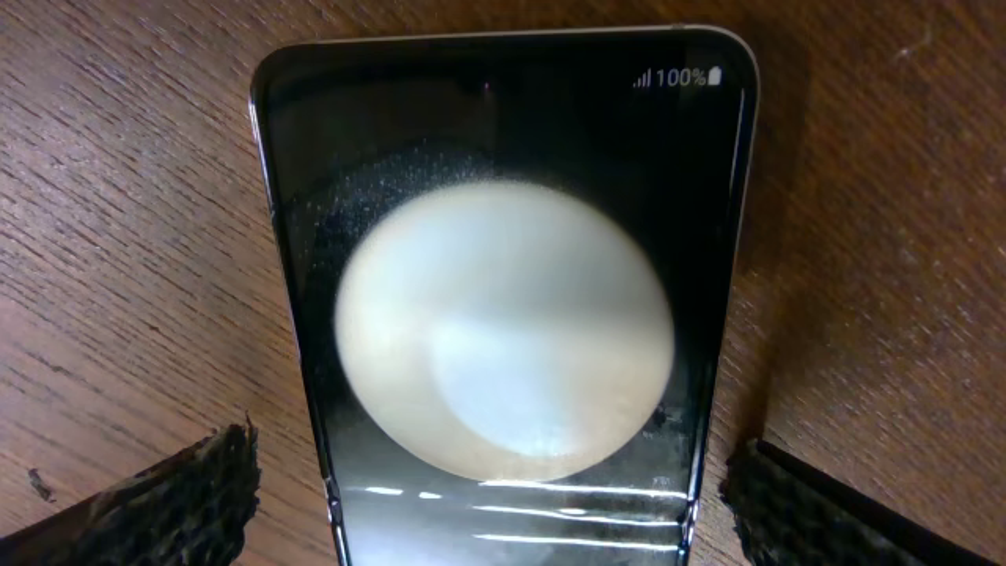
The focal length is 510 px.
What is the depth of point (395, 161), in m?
0.081
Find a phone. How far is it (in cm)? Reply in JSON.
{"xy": [503, 236], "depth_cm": 8.2}
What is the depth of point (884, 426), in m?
0.098
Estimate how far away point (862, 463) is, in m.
0.101
